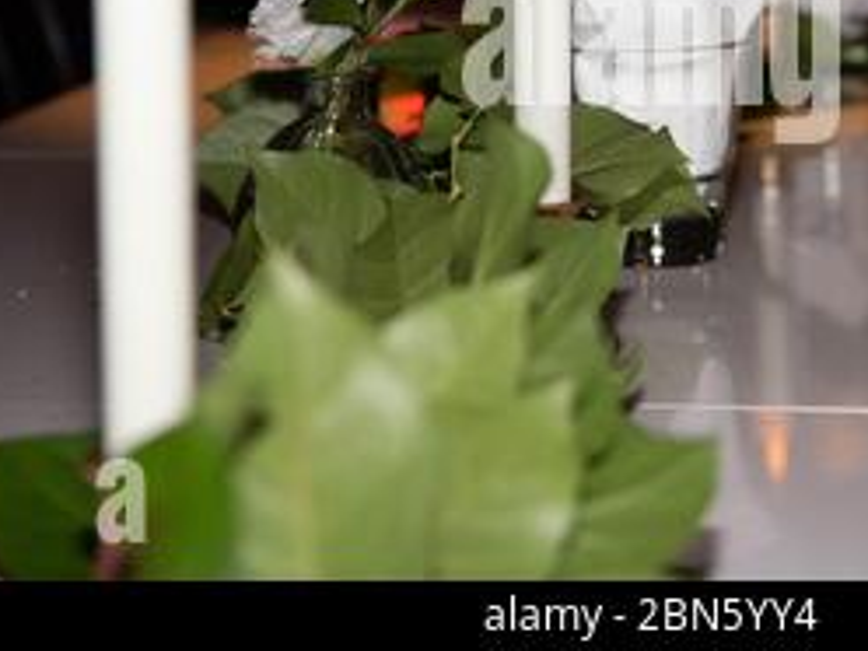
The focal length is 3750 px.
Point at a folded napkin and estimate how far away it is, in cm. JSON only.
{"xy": [666, 19], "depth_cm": 208.1}
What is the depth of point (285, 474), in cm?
119.2
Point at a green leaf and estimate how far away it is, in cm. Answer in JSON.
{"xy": [341, 484], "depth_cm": 119.3}
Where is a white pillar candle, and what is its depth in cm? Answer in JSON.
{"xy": [145, 92], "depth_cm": 120.1}
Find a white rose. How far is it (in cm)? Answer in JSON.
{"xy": [292, 29], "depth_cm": 190.5}
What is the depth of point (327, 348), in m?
1.179
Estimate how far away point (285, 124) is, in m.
2.023
